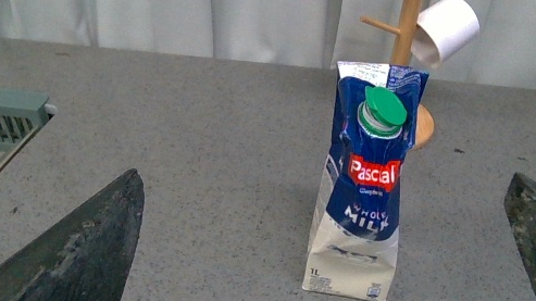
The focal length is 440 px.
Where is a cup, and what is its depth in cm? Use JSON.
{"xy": [447, 24], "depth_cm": 51.5}
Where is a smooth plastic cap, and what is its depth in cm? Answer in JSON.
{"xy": [386, 108], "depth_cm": 28.4}
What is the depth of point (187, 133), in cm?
56.2
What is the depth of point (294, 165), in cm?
52.1
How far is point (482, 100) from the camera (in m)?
0.673
